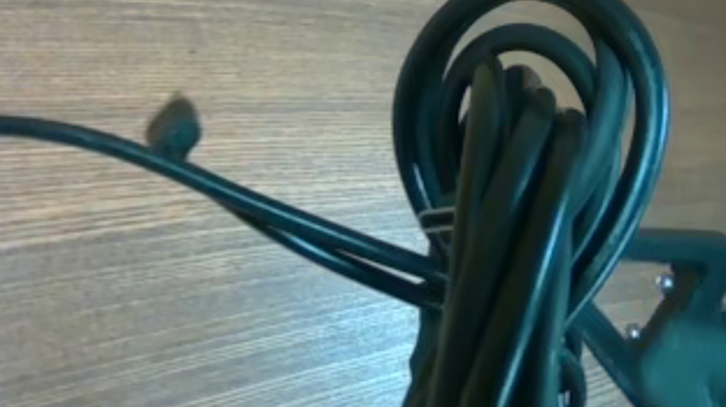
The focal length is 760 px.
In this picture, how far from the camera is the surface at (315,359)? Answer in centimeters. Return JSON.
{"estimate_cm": 38.0}

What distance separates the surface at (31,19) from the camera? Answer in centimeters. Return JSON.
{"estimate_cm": 34.0}

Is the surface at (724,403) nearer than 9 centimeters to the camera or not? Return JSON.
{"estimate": false}

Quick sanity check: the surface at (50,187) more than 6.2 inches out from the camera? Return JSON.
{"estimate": true}

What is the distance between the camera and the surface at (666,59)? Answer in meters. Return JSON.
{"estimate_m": 0.630}

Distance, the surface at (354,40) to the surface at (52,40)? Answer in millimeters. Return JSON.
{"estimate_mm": 164}

